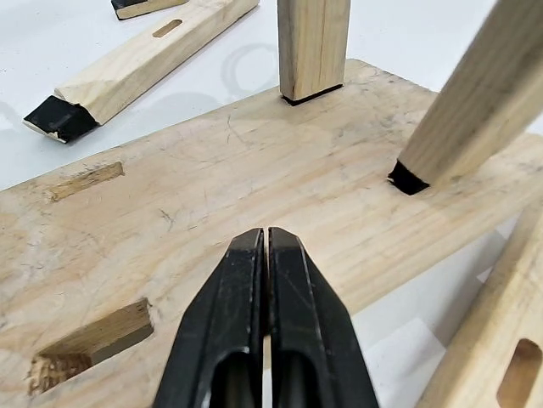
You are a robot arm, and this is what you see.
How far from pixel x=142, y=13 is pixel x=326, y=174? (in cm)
approximately 30.0 cm

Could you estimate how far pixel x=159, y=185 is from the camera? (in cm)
approximately 13.0 cm

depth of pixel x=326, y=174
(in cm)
approximately 12.7 cm

